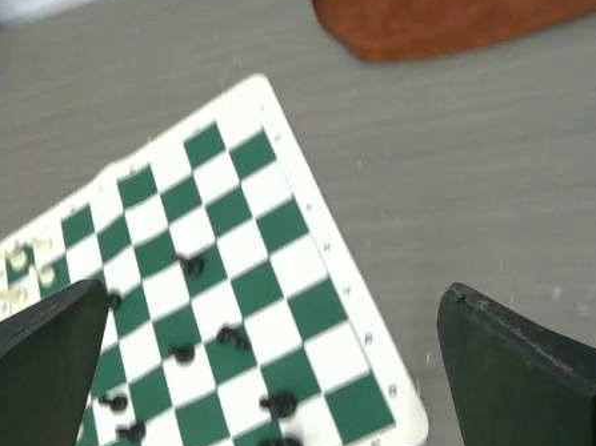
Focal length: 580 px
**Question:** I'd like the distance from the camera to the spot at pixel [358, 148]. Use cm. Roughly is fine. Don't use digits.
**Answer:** Forty-five centimetres

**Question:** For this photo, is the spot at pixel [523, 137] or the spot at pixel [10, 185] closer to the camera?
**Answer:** The spot at pixel [523, 137]

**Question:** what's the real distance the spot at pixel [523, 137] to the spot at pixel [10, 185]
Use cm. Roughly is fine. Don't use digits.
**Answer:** Fifty-one centimetres

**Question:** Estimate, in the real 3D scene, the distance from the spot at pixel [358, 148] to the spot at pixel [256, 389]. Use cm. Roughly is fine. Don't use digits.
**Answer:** Twenty centimetres

